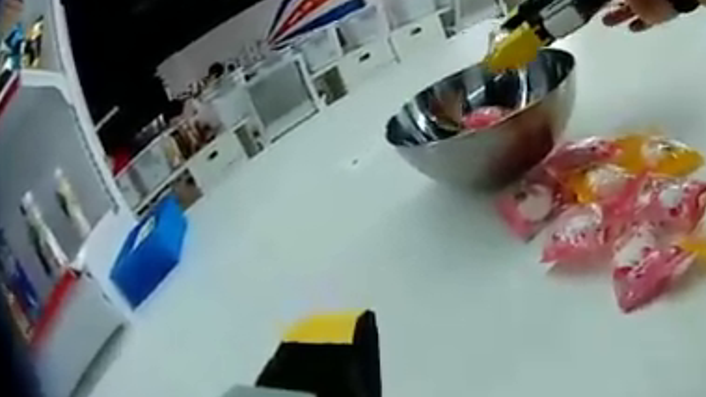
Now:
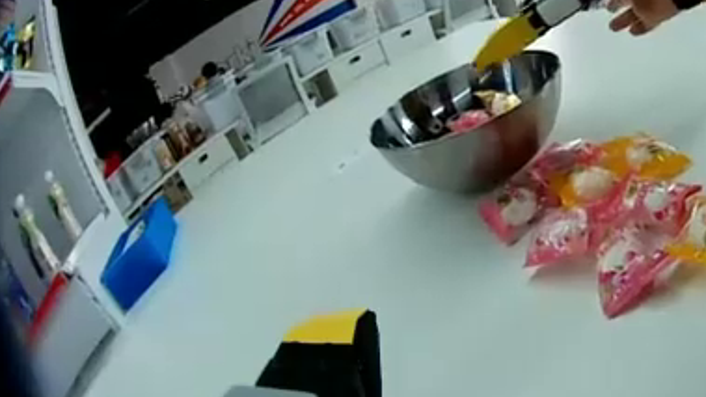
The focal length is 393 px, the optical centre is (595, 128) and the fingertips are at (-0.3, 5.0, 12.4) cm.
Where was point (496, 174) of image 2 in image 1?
[511, 171]
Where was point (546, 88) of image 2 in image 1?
[561, 86]
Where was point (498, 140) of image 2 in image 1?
[513, 138]
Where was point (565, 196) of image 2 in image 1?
[580, 193]
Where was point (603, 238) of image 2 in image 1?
[619, 233]
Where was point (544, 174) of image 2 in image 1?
[560, 171]
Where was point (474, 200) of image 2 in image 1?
[490, 196]
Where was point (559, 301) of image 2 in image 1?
[575, 296]
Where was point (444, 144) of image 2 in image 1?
[459, 142]
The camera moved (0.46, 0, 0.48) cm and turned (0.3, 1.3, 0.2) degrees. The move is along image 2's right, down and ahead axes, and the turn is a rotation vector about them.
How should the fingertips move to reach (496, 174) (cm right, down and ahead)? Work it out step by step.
Same point in image 1: (511, 171)
Lens distortion: small
Without the rotation = (511, 171) rotated by (-0.3, -1.3, -0.2) degrees = (502, 174)
Disparity in x = 502 - 496 = 6 px, too small to triangulate
Depth by eye ≈ 32.5 cm
Right of the camera ≈ -8.4 cm
Down from the camera ≈ 3.9 cm
From the fingertips = (right, down, depth) - fingertips = (-8.4, 3.9, 32.5) - (-0.3, 5.0, 12.4) = (-8.1, -1.1, 20.1) cm
Would the fingertips close on that exact spot? no
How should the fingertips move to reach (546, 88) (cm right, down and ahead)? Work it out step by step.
Same point in image 1: (561, 86)
Lens distortion: small
Without the rotation = (561, 86) rotated by (-0.3, -1.3, -0.2) degrees = (552, 88)
Disparity in x = 552 - 546 = 6 px, too small to triangulate
Depth by eye ≈ 31.9 cm
Right of the camera = (x - centre x) × depth / focal length = (546 - 595) × 31.9 / 393 = -4.0 cm
Down from the camera = (y - centre y) × depth / focal length = (88 - 128) × 31.9 / 393 = -3.2 cm
From the fingertips = (right, down, depth) - fingertips = (-4.0, -3.2, 31.9) - (-0.3, 5.0, 12.4) = (-3.7, -8.2, 19.5) cm
Would the fingertips close on that exact spot? no
